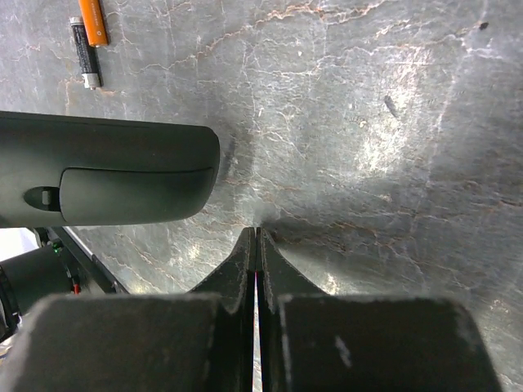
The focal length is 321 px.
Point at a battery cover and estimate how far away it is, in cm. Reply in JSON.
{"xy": [123, 194], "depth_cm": 11.8}
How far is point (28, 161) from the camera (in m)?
0.101
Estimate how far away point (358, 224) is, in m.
0.118
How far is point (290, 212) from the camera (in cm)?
13.7
